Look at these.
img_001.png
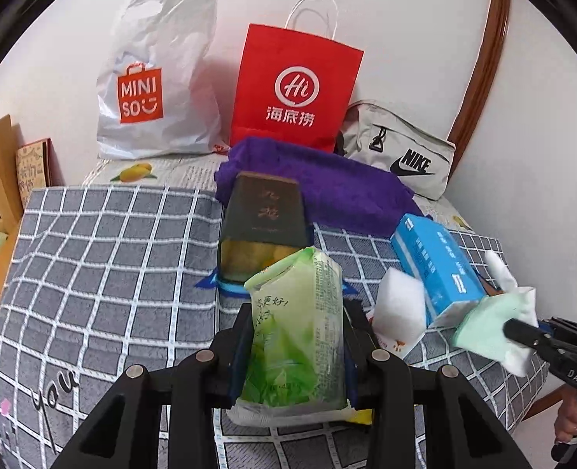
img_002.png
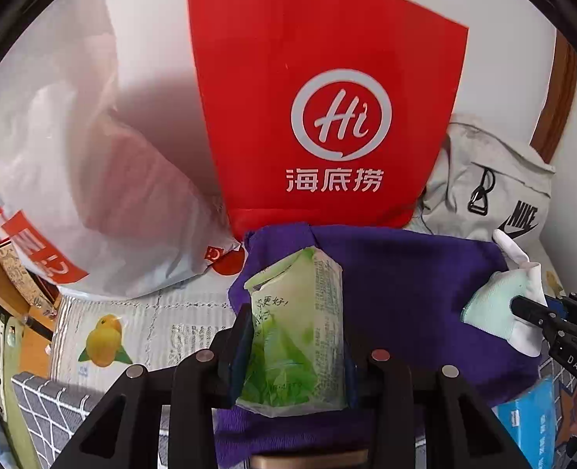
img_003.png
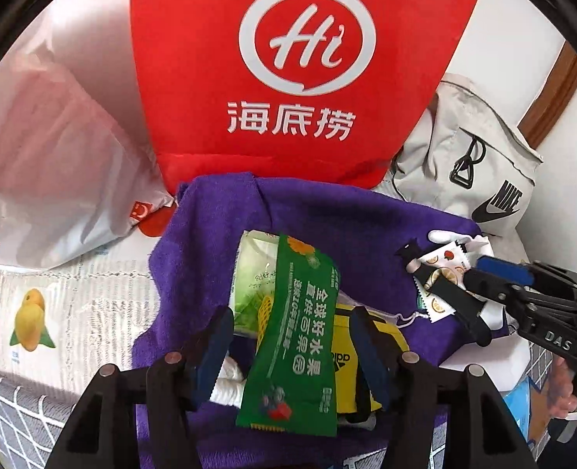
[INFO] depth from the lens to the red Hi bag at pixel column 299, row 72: 0.130 m
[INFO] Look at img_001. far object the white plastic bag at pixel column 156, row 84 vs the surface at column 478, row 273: The surface at column 478, row 273
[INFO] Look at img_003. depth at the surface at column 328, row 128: 0.173 m
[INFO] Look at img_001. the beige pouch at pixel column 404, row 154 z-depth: 0.489 m
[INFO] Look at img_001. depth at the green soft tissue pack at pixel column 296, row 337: 0.084 m
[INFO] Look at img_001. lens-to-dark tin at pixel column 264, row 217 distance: 0.220 m
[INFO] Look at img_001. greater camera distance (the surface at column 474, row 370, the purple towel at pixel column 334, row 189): The purple towel at pixel column 334, row 189
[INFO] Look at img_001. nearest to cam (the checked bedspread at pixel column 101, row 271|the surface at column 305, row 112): The checked bedspread at pixel column 101, row 271
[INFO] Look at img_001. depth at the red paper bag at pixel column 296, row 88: 0.401 m
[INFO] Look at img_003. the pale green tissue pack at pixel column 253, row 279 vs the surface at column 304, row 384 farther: The pale green tissue pack at pixel column 253, row 279
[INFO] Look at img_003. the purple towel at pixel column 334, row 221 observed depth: 0.224 m
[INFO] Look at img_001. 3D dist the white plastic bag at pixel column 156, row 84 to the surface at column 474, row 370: 0.597 m
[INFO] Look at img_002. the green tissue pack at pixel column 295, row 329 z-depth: 0.091 m
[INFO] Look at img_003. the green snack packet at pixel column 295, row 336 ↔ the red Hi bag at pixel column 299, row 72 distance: 0.163 m
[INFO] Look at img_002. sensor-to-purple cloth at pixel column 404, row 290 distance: 0.240 m
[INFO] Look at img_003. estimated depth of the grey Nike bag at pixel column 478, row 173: 0.210 m
